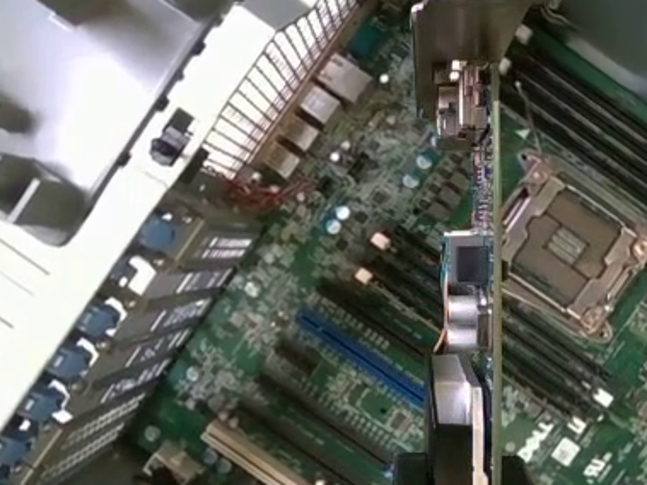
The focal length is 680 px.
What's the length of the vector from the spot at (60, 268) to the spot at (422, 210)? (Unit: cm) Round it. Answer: Around 19 cm, point to point.
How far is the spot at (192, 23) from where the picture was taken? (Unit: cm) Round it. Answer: Around 41 cm.
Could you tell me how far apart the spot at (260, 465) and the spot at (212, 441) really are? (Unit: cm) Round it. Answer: Around 3 cm, point to point.
